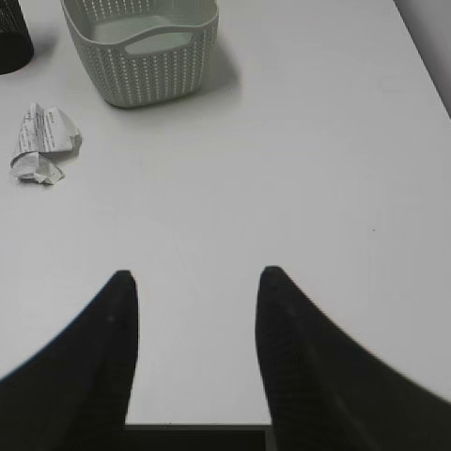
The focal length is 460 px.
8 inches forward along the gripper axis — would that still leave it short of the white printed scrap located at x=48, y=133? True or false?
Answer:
true
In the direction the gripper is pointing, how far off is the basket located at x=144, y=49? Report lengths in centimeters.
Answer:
41.0 centimeters
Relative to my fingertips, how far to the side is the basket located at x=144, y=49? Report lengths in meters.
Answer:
0.050 meters to the left
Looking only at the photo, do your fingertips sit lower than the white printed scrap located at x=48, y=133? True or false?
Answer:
true
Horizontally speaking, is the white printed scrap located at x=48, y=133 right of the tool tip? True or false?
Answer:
false
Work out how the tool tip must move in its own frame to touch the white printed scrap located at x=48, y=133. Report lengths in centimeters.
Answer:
14.0 centimeters to the left, 4.7 centimeters down and 34.2 centimeters forward
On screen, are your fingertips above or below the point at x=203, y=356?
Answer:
above
